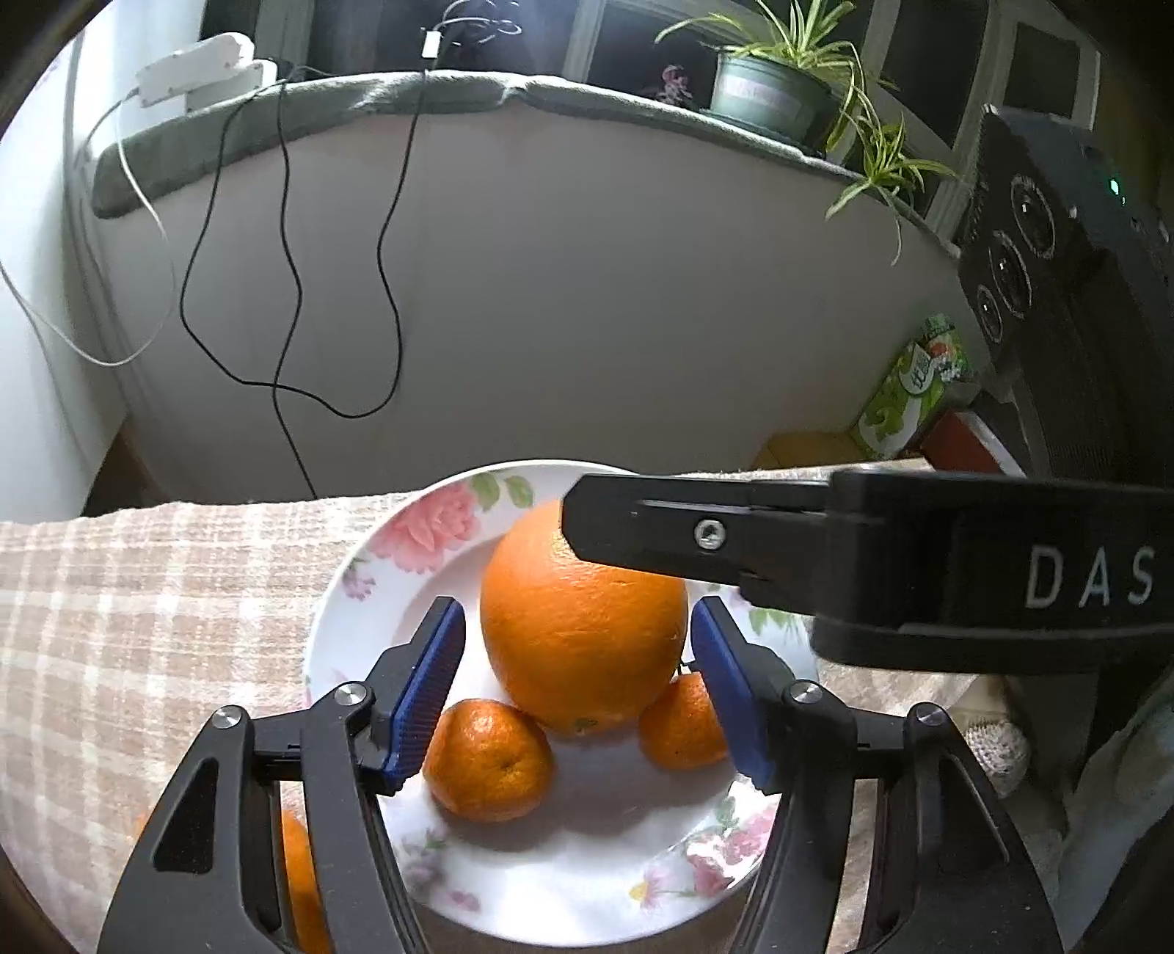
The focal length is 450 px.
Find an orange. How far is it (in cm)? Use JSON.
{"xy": [585, 643], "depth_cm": 10.7}
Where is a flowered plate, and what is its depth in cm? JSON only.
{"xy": [629, 849], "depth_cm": 11.1}
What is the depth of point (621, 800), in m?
0.131
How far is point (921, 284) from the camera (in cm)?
52.9
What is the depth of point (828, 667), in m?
0.185
